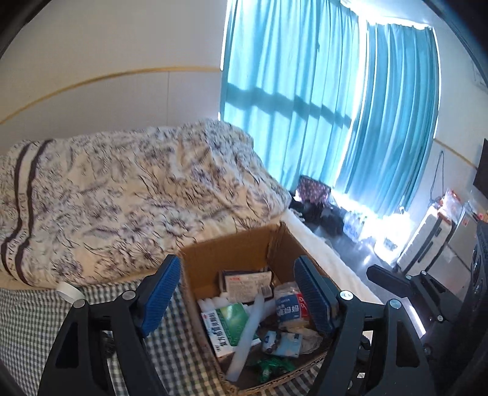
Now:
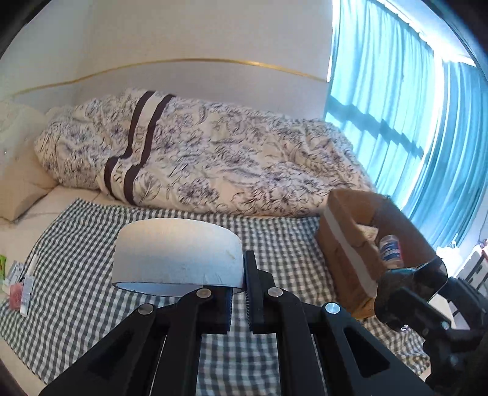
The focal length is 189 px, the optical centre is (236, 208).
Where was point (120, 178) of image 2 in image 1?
[12, 265]
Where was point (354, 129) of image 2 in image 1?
[262, 114]
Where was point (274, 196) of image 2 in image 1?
[133, 255]
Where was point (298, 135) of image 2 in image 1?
[167, 155]
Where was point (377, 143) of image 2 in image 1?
[293, 122]
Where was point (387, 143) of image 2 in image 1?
[305, 119]
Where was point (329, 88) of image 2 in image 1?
[225, 75]
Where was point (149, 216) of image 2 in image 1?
[43, 299]
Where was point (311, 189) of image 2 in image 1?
[180, 231]
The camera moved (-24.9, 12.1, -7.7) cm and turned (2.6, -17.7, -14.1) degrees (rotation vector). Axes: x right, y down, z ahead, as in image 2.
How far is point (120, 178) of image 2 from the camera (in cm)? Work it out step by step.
In image 1: (12, 265)
Lens distortion: too large to triangulate
Depth: about 49.1 cm
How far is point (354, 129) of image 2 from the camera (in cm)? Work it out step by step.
In image 1: (262, 114)
Lens distortion: too large to triangulate
Depth: about 123.6 cm
